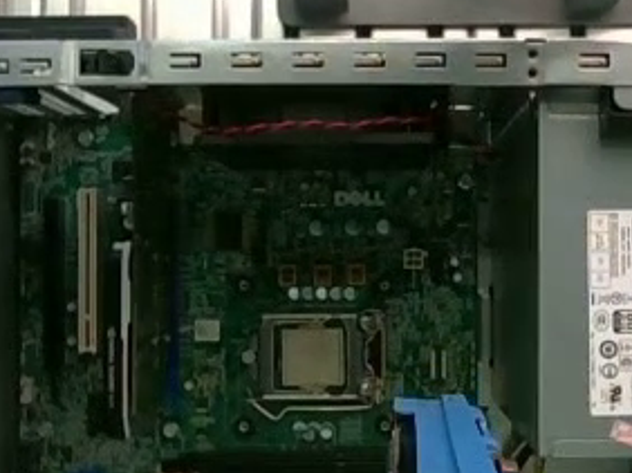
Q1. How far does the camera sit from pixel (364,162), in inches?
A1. Around 16.5 inches

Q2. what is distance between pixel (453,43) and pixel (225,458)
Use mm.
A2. Around 258 millimeters

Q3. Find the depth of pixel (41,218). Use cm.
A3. Around 48.6 centimeters

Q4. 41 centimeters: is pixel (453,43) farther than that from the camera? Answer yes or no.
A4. No

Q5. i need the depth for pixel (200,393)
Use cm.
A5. Around 47.5 centimeters

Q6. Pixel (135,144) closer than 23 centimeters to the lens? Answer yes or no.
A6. No

